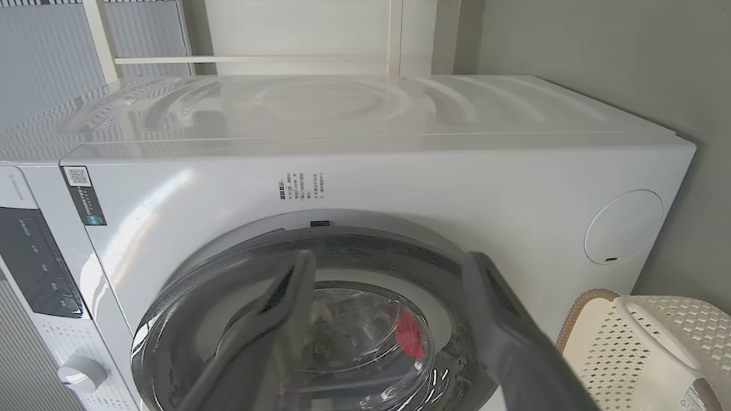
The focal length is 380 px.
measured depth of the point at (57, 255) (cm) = 37.5
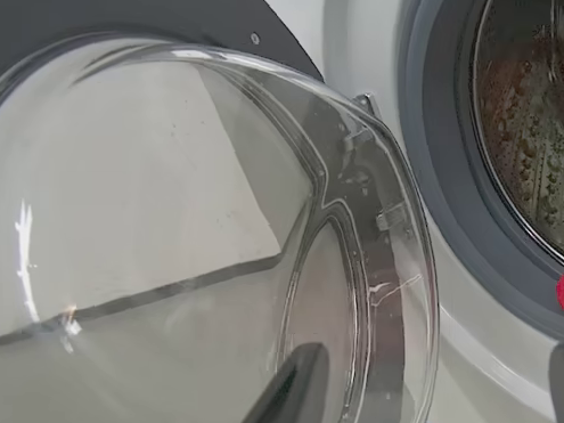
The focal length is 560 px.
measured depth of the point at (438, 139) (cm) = 45.3
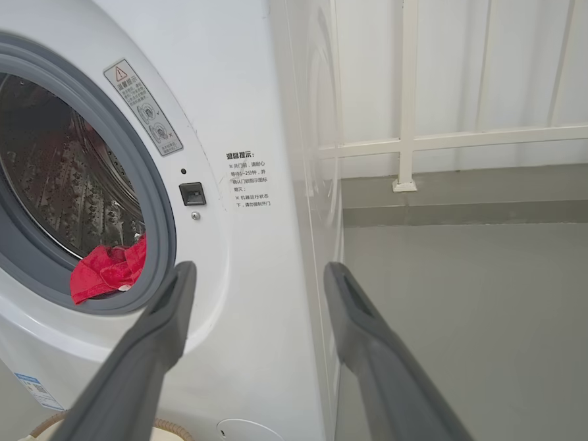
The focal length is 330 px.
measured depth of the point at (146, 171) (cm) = 27.1
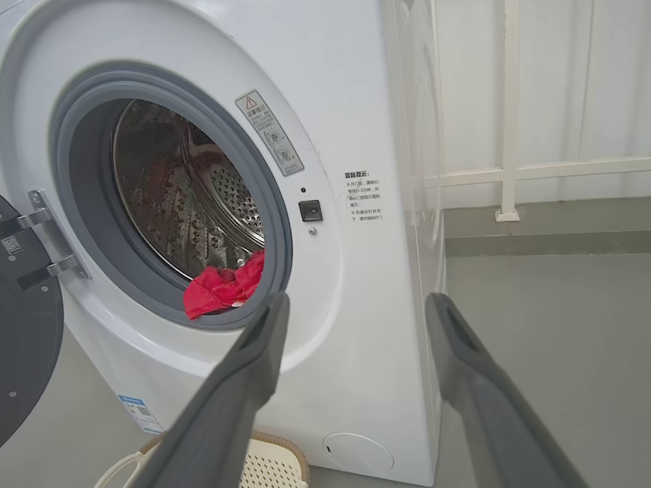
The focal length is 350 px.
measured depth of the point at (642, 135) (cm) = 83.2
